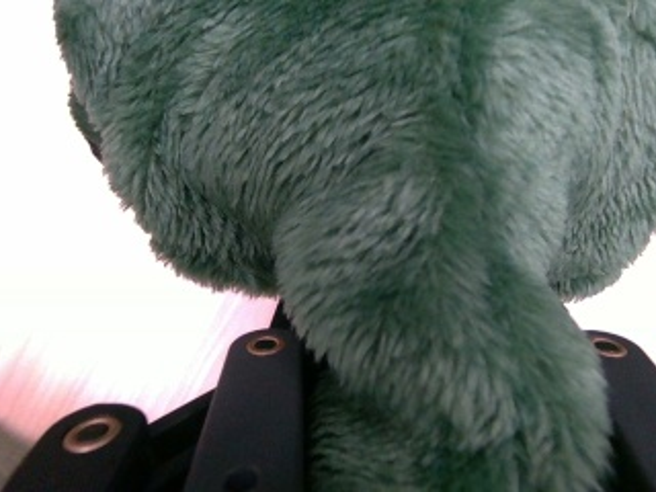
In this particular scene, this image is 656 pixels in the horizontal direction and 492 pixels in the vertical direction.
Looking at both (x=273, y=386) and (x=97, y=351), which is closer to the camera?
(x=273, y=386)

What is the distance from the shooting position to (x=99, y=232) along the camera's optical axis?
26.0 cm

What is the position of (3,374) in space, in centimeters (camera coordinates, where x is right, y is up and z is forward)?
(-16.7, -6.6, 24.5)

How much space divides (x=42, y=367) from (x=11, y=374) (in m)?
0.015

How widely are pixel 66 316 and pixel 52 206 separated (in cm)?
6.4

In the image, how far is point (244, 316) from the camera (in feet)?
0.809

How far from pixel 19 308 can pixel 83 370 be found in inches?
1.93

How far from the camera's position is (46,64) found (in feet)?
0.934

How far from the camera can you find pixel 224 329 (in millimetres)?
246

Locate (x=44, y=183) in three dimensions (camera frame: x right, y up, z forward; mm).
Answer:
(-160, 36, 268)

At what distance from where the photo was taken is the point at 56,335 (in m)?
0.248

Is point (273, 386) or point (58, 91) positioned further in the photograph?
point (58, 91)

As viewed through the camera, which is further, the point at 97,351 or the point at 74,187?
the point at 74,187

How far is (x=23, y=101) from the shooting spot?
0.280 meters

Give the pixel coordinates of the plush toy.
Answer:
[417,193]

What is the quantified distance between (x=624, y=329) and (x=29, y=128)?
14.31 inches

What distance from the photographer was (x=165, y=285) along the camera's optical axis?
252 mm

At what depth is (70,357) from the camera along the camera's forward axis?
246mm
